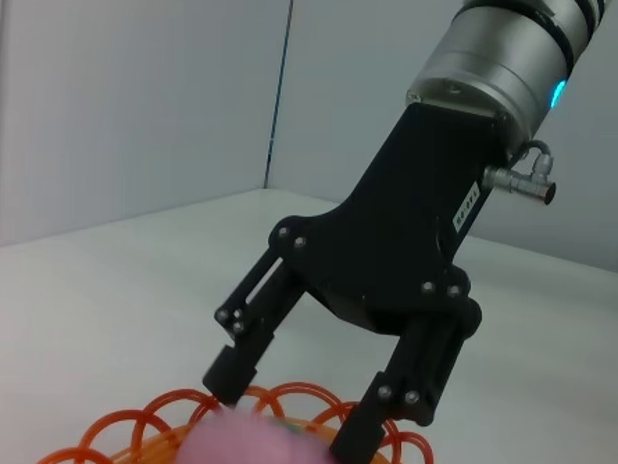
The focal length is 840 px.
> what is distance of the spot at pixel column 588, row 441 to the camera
The depth is 46.2 cm.
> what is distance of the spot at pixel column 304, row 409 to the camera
The depth is 43.6 cm.
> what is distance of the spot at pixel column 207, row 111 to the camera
The depth is 83.2 cm.
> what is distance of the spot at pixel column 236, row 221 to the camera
The depth is 80.6 cm.
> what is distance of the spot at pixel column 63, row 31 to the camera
The depth is 63.1 cm.
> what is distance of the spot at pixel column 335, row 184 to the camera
The depth is 96.3 cm.
